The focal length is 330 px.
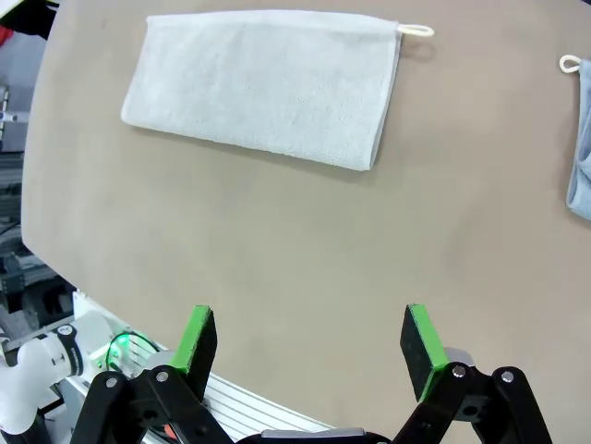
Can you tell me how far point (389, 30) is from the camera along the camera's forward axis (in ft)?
1.00

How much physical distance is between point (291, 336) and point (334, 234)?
0.450 ft

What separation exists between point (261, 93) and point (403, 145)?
0.17m

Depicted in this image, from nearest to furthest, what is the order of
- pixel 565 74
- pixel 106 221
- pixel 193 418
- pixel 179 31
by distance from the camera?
pixel 193 418
pixel 565 74
pixel 179 31
pixel 106 221

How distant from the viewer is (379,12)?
1.005 feet

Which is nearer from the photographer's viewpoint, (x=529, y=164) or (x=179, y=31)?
(x=529, y=164)

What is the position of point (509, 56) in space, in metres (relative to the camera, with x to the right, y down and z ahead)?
(0.220, -0.179, 0.265)

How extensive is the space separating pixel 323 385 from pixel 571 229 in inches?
13.35

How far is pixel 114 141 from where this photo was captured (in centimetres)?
45.9

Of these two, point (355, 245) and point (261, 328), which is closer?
point (355, 245)

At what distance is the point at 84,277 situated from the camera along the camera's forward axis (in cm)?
53.0

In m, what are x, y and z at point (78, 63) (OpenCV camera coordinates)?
(-0.415, -0.314, 0.482)

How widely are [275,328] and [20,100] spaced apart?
6.638 feet

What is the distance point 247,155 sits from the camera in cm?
38.2

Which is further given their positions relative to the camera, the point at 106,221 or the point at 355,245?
the point at 106,221

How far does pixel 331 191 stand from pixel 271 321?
173 millimetres

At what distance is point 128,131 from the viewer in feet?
1.47

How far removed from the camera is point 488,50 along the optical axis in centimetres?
27.2

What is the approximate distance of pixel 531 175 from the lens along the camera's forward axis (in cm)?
27.5

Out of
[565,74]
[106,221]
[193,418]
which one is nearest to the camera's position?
[193,418]

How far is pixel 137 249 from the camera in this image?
1.530 ft

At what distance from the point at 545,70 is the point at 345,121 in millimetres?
230

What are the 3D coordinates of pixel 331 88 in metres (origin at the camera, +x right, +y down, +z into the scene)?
(0.036, -0.149, 0.333)
